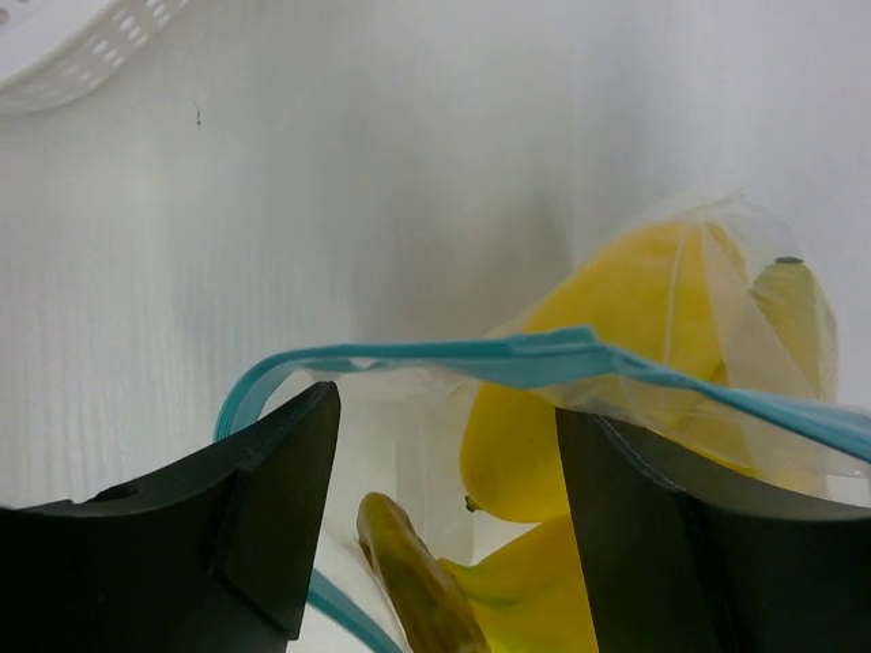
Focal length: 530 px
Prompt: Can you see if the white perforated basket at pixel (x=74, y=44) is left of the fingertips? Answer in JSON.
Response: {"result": true}

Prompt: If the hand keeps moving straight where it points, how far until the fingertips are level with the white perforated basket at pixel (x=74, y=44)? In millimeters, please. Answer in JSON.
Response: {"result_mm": 78}

